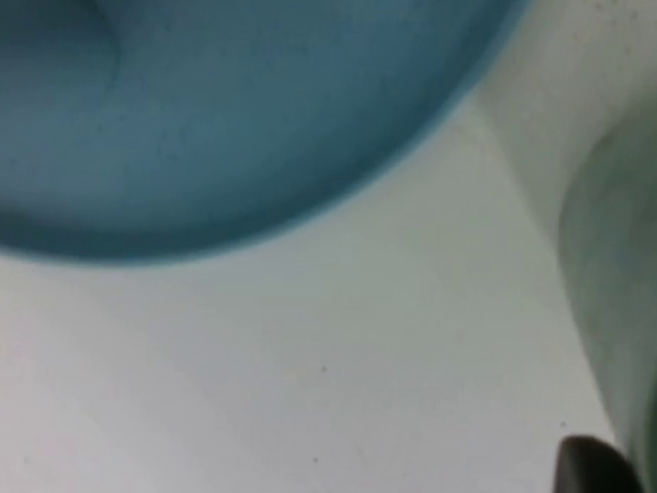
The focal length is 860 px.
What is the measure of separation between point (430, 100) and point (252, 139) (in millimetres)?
39

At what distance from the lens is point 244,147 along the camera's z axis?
187mm

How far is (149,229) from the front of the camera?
0.626ft

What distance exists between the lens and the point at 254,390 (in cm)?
21.0

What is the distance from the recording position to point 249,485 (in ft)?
0.717

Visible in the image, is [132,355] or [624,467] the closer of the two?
[624,467]

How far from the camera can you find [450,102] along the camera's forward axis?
17.5 cm

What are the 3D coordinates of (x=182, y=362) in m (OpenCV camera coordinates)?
(-0.035, 0.028, 0.209)

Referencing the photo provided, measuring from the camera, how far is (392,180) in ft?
0.631

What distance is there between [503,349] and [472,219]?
1.30 inches

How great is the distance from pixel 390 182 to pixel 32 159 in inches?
3.07

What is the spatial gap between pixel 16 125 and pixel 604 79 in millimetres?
125

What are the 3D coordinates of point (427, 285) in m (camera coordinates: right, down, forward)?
(0.023, 0.009, 0.199)

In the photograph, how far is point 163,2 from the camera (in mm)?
180

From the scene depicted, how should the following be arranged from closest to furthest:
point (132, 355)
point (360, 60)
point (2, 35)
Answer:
point (2, 35) < point (360, 60) < point (132, 355)

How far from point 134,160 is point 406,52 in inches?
2.46

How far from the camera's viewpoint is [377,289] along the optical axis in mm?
200

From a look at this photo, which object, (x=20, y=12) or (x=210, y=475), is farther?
(x=210, y=475)

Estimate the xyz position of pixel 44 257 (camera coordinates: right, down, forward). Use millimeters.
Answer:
(-61, 3, 188)

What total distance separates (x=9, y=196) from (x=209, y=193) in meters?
0.043

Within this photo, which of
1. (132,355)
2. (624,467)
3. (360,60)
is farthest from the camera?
(132,355)

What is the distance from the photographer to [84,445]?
218 mm

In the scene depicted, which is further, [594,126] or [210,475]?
[210,475]
